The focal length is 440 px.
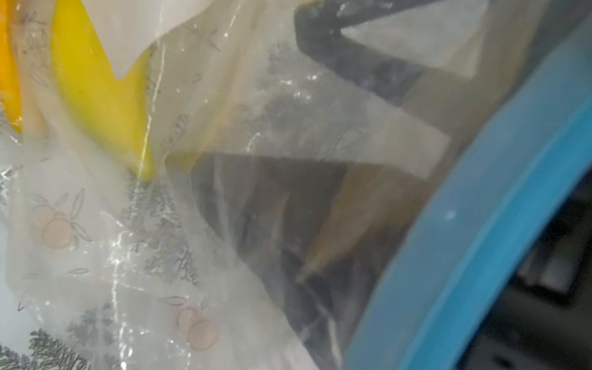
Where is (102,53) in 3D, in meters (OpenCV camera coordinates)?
(-0.056, -0.035, 0.123)

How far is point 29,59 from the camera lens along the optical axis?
0.453 feet

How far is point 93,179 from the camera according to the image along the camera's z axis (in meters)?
0.144

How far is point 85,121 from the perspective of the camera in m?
0.136

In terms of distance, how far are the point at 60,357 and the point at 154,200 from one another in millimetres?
59

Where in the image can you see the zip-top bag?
(194,260)

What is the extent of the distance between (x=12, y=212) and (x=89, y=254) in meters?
0.029

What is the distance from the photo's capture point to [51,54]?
0.130m

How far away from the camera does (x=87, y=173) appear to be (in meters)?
0.144

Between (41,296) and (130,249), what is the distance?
3.3 cm

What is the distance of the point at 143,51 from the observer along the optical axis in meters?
0.126

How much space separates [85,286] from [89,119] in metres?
0.052

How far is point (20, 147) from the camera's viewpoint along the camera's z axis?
139mm

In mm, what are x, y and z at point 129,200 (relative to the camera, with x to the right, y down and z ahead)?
(-58, 5, 147)

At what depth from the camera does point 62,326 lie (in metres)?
0.130
